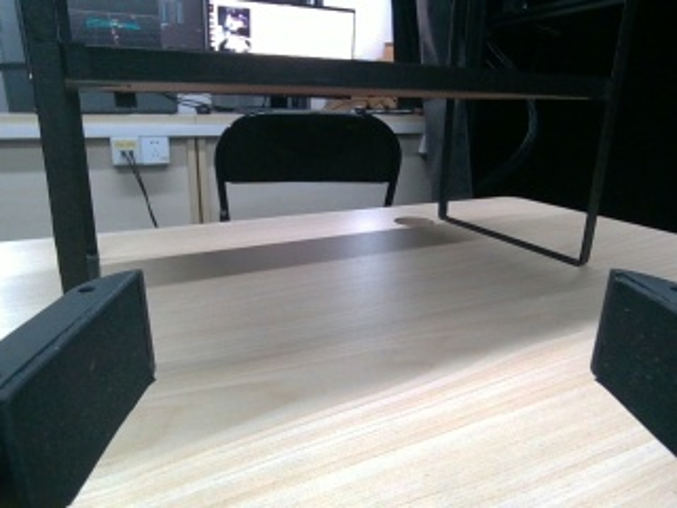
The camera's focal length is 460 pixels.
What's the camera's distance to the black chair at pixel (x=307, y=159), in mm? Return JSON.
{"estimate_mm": 1040}
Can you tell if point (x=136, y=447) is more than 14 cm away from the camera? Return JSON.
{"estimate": true}
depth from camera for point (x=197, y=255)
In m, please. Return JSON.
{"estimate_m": 0.432}
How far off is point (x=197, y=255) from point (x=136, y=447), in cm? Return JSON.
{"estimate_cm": 26.3}
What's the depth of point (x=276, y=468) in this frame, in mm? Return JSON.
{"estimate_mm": 176}
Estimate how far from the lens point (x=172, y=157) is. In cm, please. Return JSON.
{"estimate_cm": 150.5}
